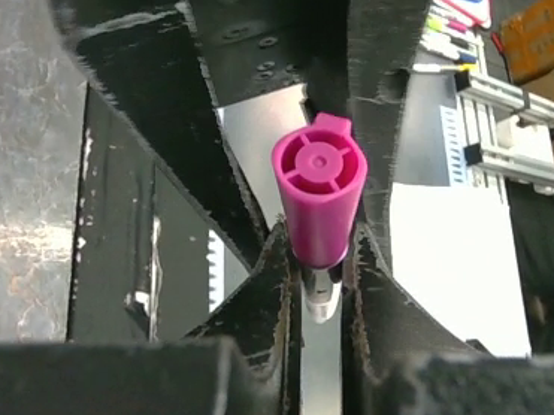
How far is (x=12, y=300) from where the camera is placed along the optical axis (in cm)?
44.2

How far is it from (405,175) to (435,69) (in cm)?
18.2

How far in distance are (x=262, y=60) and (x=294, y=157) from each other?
76 millimetres

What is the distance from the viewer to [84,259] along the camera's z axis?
1.560 ft

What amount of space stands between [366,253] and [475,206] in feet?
2.31

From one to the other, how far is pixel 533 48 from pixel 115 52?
262.1 centimetres

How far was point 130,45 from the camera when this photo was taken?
0.10m

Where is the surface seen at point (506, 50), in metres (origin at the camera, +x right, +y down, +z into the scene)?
(1.034, -0.707, 2.500)

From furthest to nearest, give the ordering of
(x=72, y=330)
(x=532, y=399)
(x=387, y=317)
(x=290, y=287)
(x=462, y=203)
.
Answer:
(x=462, y=203) → (x=72, y=330) → (x=290, y=287) → (x=387, y=317) → (x=532, y=399)

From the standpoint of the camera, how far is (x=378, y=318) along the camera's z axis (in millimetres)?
85

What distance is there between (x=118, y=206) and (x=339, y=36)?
0.41 metres

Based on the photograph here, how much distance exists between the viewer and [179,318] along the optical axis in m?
0.51

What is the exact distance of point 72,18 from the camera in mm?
94

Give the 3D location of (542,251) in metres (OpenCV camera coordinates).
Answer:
(0.447, 0.075, 0.957)

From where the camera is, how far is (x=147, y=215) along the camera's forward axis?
511mm

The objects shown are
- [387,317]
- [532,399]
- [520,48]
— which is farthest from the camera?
[520,48]

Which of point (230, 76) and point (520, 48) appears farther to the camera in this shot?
point (520, 48)

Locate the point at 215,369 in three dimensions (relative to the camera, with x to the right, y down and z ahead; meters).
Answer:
(-0.003, 0.009, 0.035)

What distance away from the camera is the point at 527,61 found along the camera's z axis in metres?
2.39

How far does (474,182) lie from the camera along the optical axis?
789 millimetres

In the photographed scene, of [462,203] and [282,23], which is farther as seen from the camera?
[462,203]

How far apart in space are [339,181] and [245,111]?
0.51 metres

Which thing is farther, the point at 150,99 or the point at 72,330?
the point at 72,330
